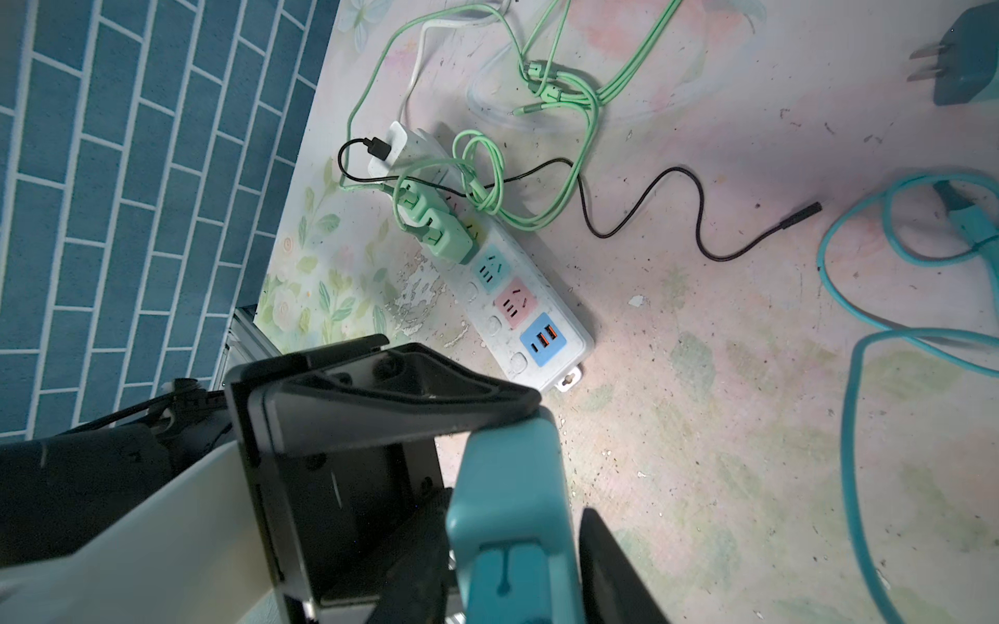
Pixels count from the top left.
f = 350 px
Would getting the white power strip to the teal charger plug involve moving it closer to the camera or farther from the camera?
Closer

As seen in the frame, should the teal charger plug be carried up or down to reach the teal-faced socket at (x=489, y=267)?
Up

If someone dragged the teal charger plug to the teal-faced socket at (x=489, y=267), would that drag bring the object closer to the camera or farther from it?
Farther

If the teal charger plug at (x=508, y=475) had to go to where the pink-faced socket at (x=514, y=306) is, what would the move be in the camera's left/right, up/down and forward/back directions? Round it.
Right: 1cm / up: 5cm / forward: 24cm

For reaching the teal charger plug, does the white power strip go up or down in the picture?
Down

Is the teal-faced socket at (x=489, y=267) to the right or left of the gripper in the image?
Left

Is moving the gripper left a move toward the white power strip?
Nope

